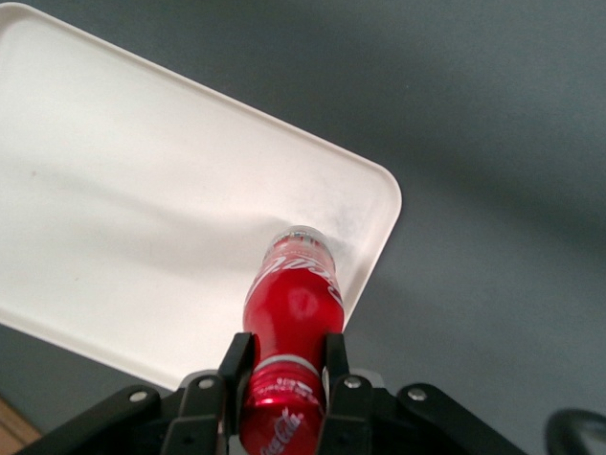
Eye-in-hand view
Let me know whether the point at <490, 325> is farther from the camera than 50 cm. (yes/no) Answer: no
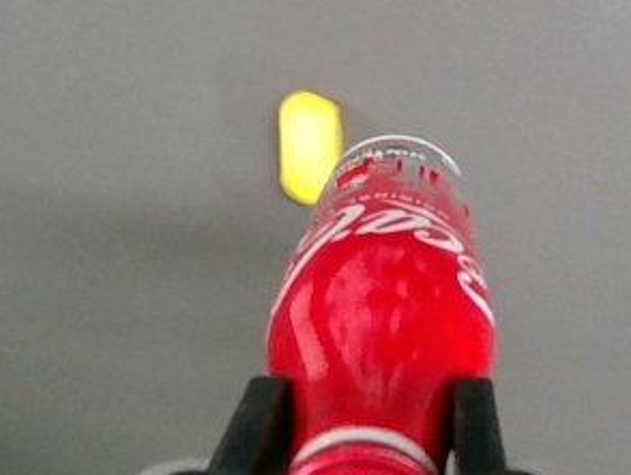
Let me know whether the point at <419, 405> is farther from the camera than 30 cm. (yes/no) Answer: no
